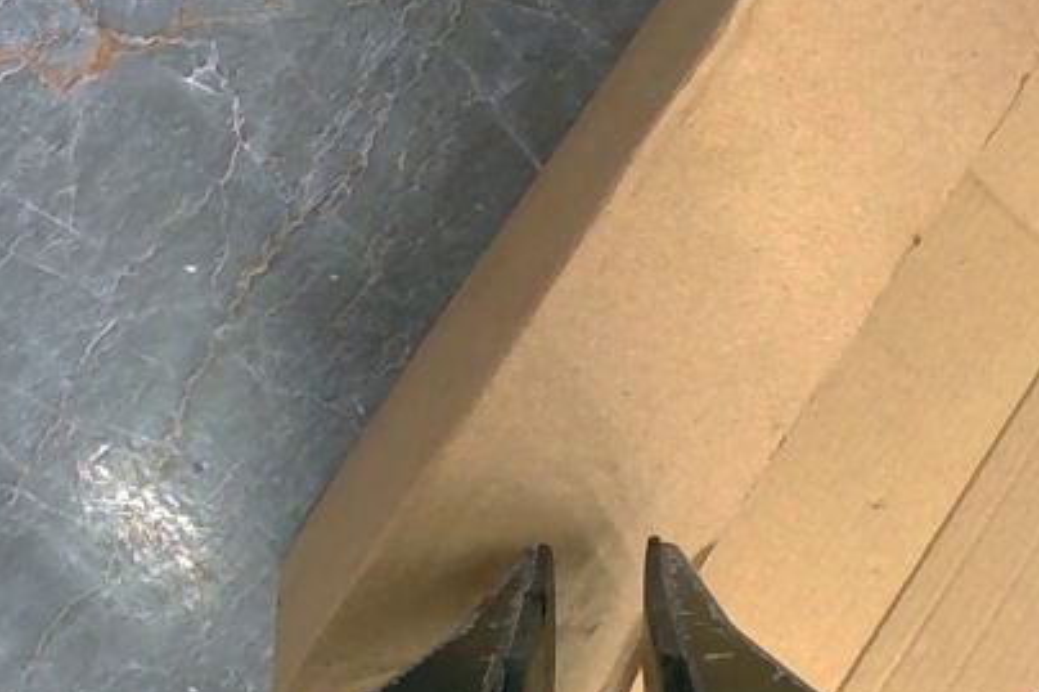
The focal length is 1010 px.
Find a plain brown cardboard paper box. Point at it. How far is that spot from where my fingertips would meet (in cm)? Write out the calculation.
Where the fingertips would meet: pixel (594, 574), depth ≈ 14.9 cm
Plain brown cardboard paper box: pixel (700, 253), depth ≈ 15.2 cm
Forward = object depth − fingertip depth = 15.2 − 14.9 = 0.3 cm
Right of the fingertips ≈ 1.6 cm
Down from the fingertips ≈ -4.8 cm
Distance = √(forward² + right² + down²) = √(0.3² + 1.6² + (-4.8)²) = 5.1 cm
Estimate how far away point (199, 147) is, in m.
0.208
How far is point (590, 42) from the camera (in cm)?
22.8
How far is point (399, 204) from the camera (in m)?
0.221
